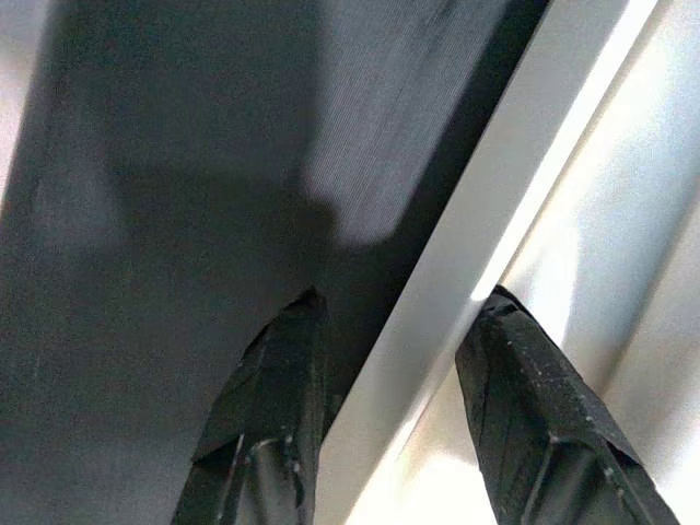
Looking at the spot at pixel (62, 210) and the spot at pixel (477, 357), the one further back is the spot at pixel (62, 210).
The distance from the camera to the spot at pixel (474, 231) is 0.087 meters.
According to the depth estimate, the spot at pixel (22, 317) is 0.114 meters from the camera.
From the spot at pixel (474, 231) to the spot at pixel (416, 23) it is 0.058 meters.
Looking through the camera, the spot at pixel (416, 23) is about 0.109 meters away.
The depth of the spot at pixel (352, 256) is 0.119 meters.
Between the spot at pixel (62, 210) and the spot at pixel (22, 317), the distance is 0.030 meters.
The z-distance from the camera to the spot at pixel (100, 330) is 0.117 meters.
